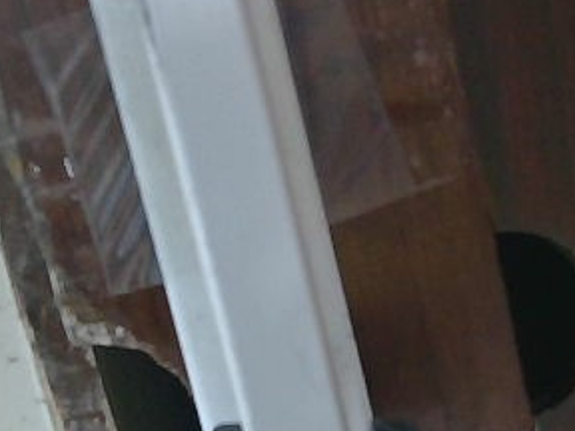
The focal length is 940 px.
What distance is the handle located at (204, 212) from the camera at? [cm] 13.9 cm
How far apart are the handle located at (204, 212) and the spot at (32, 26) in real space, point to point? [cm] 5.9 cm
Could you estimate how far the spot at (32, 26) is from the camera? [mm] 171 mm
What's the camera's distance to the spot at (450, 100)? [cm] 17.9 cm
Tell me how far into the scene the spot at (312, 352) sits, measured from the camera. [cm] 14.0 cm
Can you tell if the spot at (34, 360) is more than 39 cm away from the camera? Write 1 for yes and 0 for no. 0
